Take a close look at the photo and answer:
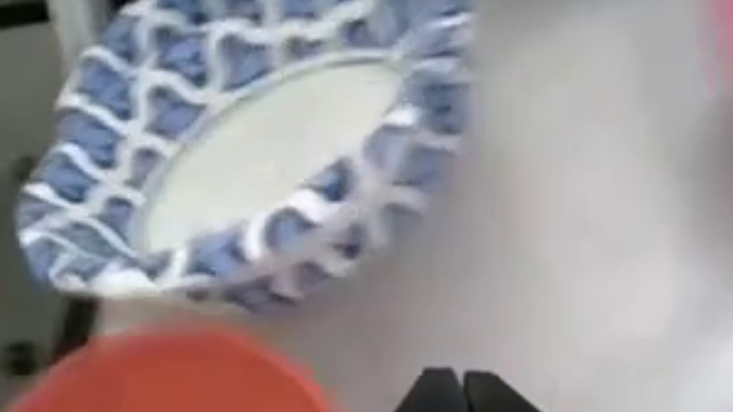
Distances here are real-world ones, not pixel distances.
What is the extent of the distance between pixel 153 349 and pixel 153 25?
6.62 inches

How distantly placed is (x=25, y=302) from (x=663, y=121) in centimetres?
128.3

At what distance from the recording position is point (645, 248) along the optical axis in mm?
318

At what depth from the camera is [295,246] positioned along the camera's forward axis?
273mm

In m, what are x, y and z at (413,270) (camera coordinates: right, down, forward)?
(0.020, 0.028, 0.343)

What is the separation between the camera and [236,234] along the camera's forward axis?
0.924 ft

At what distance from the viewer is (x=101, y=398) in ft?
0.89

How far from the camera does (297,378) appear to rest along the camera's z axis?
0.26 metres

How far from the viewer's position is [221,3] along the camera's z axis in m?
0.37

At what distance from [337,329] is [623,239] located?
0.12 meters

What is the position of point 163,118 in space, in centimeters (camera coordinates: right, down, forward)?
(-9.0, -3.8, 35.9)

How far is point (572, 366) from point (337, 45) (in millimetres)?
168

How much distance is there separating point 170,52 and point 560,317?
207 millimetres

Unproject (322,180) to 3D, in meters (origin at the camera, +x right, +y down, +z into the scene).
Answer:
(-0.015, -0.008, 0.276)

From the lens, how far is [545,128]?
1.180ft

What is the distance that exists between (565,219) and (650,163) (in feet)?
0.14

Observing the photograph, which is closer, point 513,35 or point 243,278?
point 243,278

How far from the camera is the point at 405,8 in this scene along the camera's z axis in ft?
1.09

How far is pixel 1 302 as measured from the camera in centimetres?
140.0
